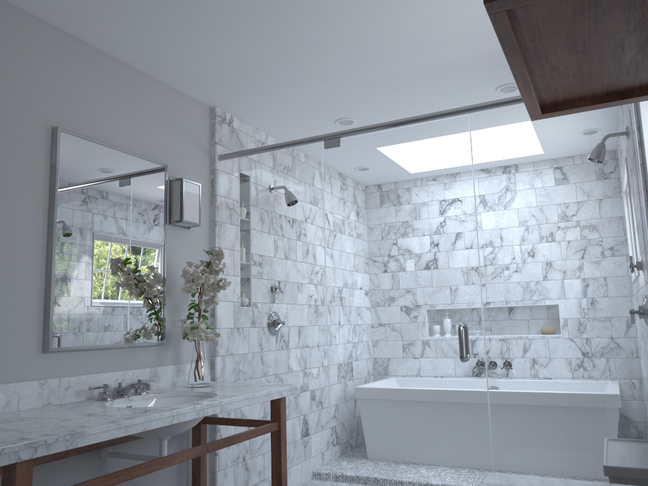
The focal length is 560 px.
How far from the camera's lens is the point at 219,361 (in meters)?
3.31

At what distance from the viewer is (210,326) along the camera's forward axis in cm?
305

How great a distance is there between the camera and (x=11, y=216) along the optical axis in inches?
89.3

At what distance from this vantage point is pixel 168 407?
2.17 metres

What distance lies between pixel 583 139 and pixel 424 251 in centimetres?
244

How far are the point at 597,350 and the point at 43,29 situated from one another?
5965mm

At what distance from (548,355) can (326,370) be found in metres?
2.45

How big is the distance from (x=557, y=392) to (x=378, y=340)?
2.27m

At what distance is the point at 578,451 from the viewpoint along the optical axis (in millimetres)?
5144

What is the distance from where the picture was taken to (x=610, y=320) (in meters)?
6.26

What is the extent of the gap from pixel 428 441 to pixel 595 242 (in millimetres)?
3212

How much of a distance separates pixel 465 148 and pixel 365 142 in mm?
1433

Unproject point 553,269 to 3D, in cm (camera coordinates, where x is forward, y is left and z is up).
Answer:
(666, -272, -31)

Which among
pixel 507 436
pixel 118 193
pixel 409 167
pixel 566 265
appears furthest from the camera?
pixel 409 167

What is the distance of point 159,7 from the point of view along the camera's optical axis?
2417 mm

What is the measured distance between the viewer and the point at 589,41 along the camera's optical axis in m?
1.13

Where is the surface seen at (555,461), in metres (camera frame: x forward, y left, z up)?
(5.14, -2.12, -2.00)

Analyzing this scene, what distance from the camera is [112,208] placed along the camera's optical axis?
8.89ft

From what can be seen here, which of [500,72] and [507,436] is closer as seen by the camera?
[500,72]

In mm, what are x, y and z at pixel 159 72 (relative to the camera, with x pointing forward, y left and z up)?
(3023, 885, 919)

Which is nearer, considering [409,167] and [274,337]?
[274,337]

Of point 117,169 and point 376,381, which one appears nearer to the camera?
point 117,169

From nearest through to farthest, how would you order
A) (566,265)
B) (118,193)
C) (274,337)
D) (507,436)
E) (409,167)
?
(118,193), (507,436), (274,337), (566,265), (409,167)
